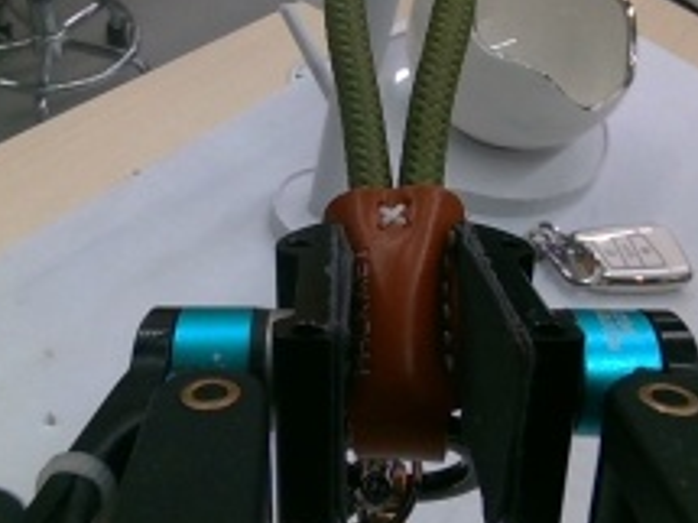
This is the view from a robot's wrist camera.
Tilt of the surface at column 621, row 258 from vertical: 84°
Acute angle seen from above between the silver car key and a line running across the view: 2°
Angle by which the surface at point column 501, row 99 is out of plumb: 9°
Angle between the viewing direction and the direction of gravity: 39°
